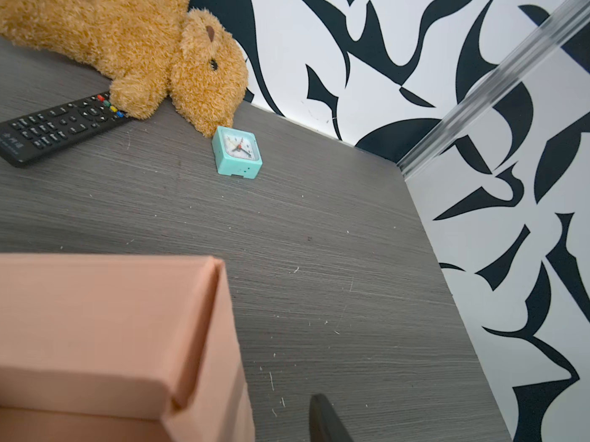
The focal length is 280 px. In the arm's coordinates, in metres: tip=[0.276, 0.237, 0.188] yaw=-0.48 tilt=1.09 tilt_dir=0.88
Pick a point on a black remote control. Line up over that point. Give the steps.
Black remote control: at (35, 135)
Going straight down, the gripper lands at: (182, 431)
Gap right in the picture ≈ -0.183 m
Gap up in the picture ≈ 0.234 m
Picture right, in the arm's axes = (cos(yaw), sin(yaw)) = (cos(-0.48), sin(-0.48)) = (0.887, -0.462)
Picture up, in the arm's axes = (-sin(yaw), cos(yaw)) = (0.462, 0.887)
Move = gap right × picture right + gap up × picture up = -0.183 × (0.887, -0.462) + 0.234 × (0.462, 0.887) = (-0.054, 0.292) m
Target = tip + move = (0.276, 0.237) + (-0.054, 0.292) = (0.222, 0.529) m
Length of the move = √((-0.054)² + 0.292²) = 0.297 m
Lined up before the move (within 0.02 m)? 0.297 ≥ 0.02, so no
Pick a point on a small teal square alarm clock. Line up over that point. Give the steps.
Small teal square alarm clock: at (236, 151)
Going straight down, the gripper lands at: (182, 431)
Gap right in the picture ≈ 0.024 m
Gap up in the picture ≈ 0.311 m
Picture right, in the arm's axes = (cos(yaw), sin(yaw)) = (cos(-0.48), sin(-0.48)) = (0.887, -0.462)
Picture up, in the arm's axes = (-sin(yaw), cos(yaw)) = (0.462, 0.887)
Move = gap right × picture right + gap up × picture up = 0.024 × (0.887, -0.462) + 0.311 × (0.462, 0.887) = (0.165, 0.265) m
Target = tip + move = (0.276, 0.237) + (0.165, 0.265) = (0.441, 0.502) m
Length of the move = √(0.165² + 0.265²) = 0.312 m
Lined up before the move (within 0.02 m)? 0.312 ≥ 0.02, so no
